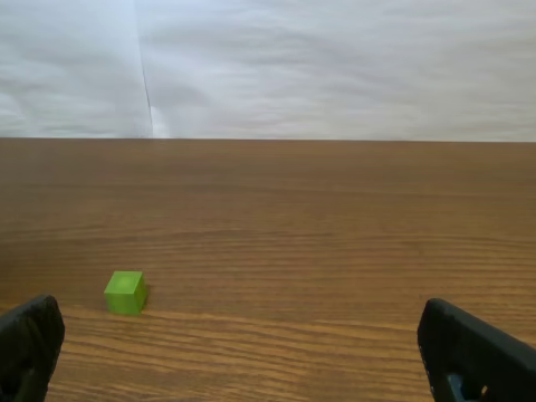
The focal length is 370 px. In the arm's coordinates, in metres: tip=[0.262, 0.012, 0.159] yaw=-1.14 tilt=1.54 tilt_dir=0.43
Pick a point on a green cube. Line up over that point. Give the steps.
Green cube: pixel (124, 292)
Going straight down, the gripper lands: below the picture
Gap right in the picture ~ -0.106 m
Gap up in the picture ~ 0.158 m
Picture right, in the arm's axes = (cos(yaw), sin(yaw)) = (cos(-1.14), sin(-1.14)) = (0.418, -0.909)
Picture up, in the arm's axes = (-sin(yaw), cos(yaw)) = (0.909, 0.418)
Move = gap right * picture right + gap up * picture up = -0.106 * (0.418, -0.909) + 0.158 * (0.909, 0.418) = (0.099, 0.162) m
New position = tip + move = (0.262, 0.012) + (0.099, 0.162) = (0.361, 0.174) m
Distance to move = sqrt(0.099**2 + 0.162**2) = 0.190 m
Lined up to begin with (within 0.02 m)? 0.190 >= 0.02, so no
